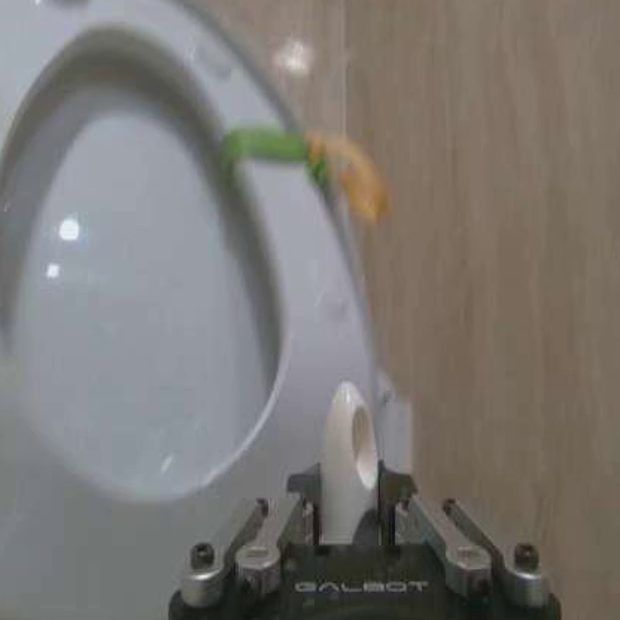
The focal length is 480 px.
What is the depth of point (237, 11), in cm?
87.6
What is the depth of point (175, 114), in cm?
46.2
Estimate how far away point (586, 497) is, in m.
0.564
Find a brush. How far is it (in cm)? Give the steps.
Position in the image: (346, 476)
Edge pixels: (321, 462), (377, 464)
Span in pixels = sqrt((377 - 321)^2 + (464 - 462)^2) = 56 px
Actual span: about 2.2 cm
Distance = focal length * actual span / span in pixels = 480 * 2.2 / 56 = 18.9 cm
